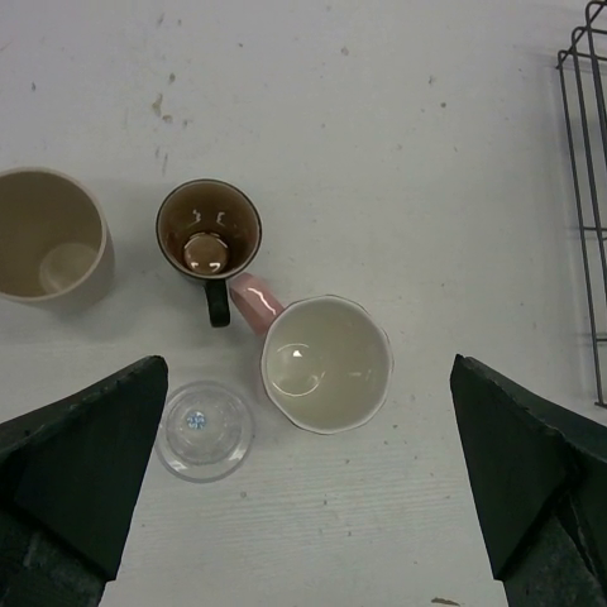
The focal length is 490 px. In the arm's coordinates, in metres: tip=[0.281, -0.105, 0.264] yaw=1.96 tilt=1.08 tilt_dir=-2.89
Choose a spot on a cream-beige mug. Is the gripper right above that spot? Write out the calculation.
Cream-beige mug: pixel (33, 243)
Where the gripper would land: (236, 407)
Error right in the picture: about -0.148 m
Error up in the picture: about 0.109 m
Picture right, in the arm's axes = (cos(yaw), sin(yaw)) = (cos(1.96), sin(1.96)) = (-0.379, 0.925)
Picture up, in the arm's axes = (-sin(yaw), cos(yaw)) = (-0.925, -0.379)
Move = error right * picture right + error up * picture up = -0.148 * (-0.379, 0.925) + 0.109 * (-0.925, -0.379) = (-0.045, -0.178) m
Goal = tip + move = (0.281, -0.105) + (-0.045, -0.178) = (0.236, -0.283) m
Distance to move = sqrt((-0.045)^2 + (-0.178)^2) = 0.184 m
Lined up (within 0.02 m)? 0.184 >= 0.02, so no
